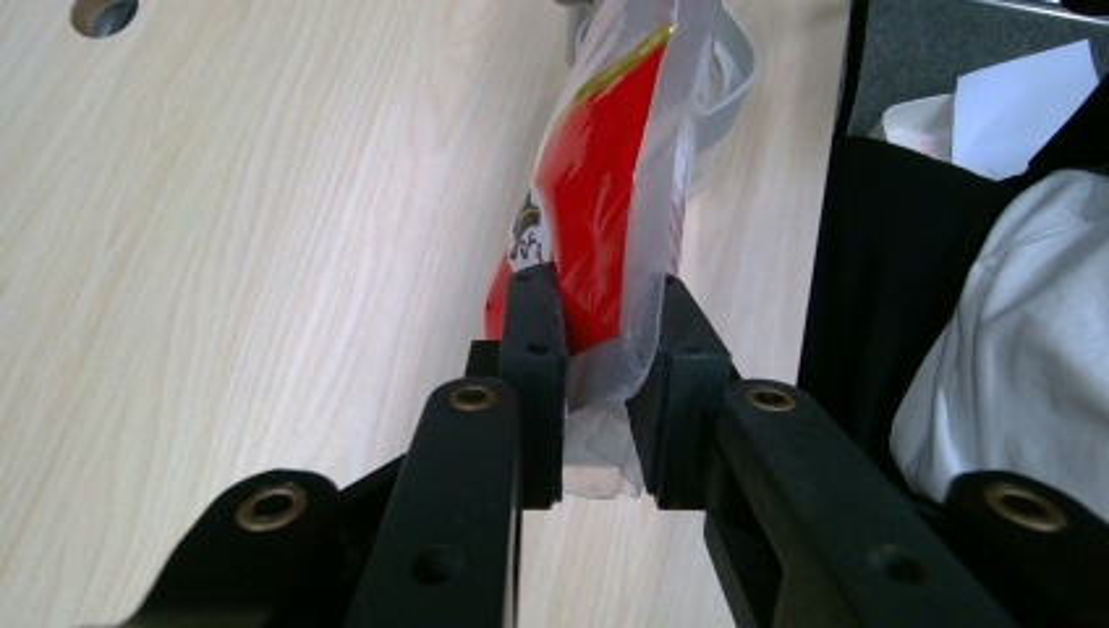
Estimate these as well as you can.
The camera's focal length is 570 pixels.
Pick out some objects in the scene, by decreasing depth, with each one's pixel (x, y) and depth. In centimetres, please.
- white paper: [1005, 113]; 90.7 cm
- black cloth: [901, 236]; 41.3 cm
- white cloth: [1018, 378]; 31.0 cm
- gray tape roll: [733, 61]; 26.8 cm

